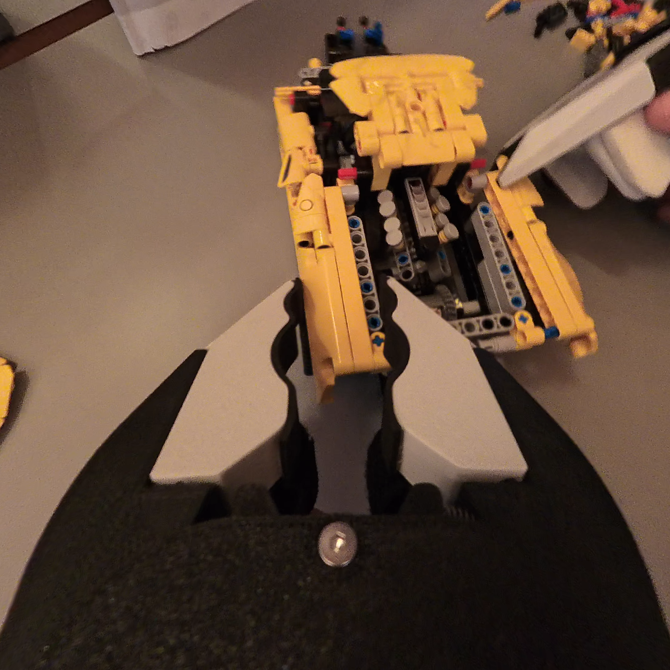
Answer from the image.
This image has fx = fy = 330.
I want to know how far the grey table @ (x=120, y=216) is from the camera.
195 millimeters.
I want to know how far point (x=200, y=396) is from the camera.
81 millimeters.
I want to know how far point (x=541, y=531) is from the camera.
56 millimeters.
